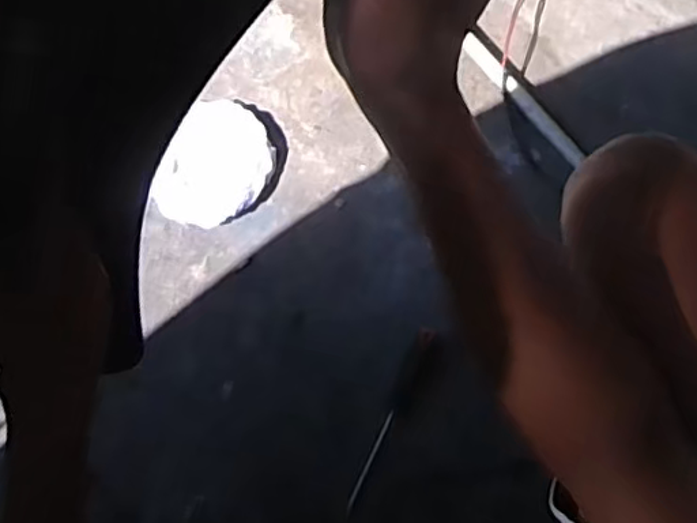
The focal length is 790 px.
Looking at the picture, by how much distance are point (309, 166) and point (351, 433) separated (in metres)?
0.343

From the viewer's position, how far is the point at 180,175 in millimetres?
1001

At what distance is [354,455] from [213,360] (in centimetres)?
20.2

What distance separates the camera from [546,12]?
3.353ft

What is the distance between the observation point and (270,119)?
1.048m

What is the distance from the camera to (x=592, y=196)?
442 millimetres

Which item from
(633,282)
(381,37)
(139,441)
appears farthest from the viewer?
(139,441)

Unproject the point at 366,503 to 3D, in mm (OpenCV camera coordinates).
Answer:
(21, 275, 902)

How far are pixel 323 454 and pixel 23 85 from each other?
68.1cm

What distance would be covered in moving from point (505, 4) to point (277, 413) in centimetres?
61.2

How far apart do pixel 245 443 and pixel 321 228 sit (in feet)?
0.903

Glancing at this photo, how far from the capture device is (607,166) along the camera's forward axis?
452 mm

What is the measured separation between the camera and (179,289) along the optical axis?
98.1cm

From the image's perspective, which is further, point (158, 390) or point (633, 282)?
point (158, 390)

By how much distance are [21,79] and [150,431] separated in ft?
2.208

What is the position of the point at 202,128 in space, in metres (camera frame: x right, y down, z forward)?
(-0.185, -0.169, 1.022)

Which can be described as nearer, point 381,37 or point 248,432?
point 381,37

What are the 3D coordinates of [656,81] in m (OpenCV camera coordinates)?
(0.397, -0.233, 0.979)

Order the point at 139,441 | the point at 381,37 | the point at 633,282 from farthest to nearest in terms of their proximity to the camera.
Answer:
the point at 139,441
the point at 633,282
the point at 381,37

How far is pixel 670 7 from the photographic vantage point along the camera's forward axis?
3.237ft

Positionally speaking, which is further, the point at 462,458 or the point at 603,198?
the point at 462,458

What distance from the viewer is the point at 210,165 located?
100.7 cm

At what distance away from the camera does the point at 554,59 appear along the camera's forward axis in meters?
1.020
